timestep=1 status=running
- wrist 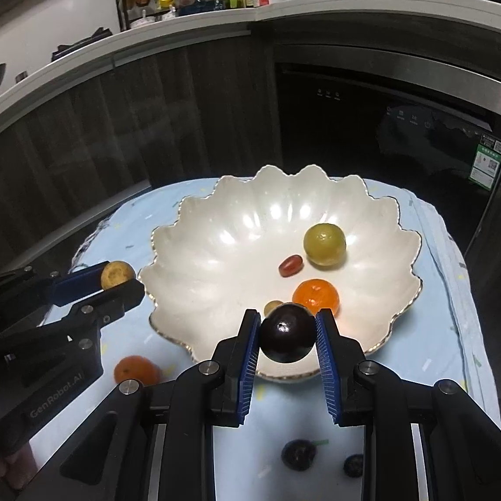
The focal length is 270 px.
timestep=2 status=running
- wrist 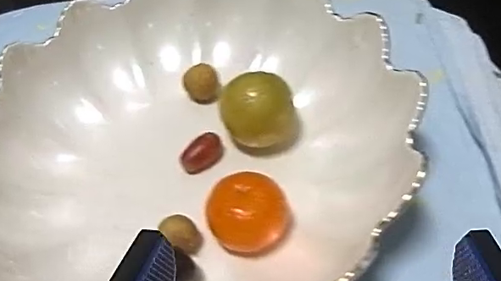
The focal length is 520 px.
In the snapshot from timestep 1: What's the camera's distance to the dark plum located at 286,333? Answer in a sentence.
I'd estimate 0.107 meters.
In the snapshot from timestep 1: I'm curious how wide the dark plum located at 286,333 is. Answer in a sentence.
My estimate is 0.027 meters.
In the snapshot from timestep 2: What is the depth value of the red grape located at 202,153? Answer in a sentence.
I'd estimate 0.318 meters.
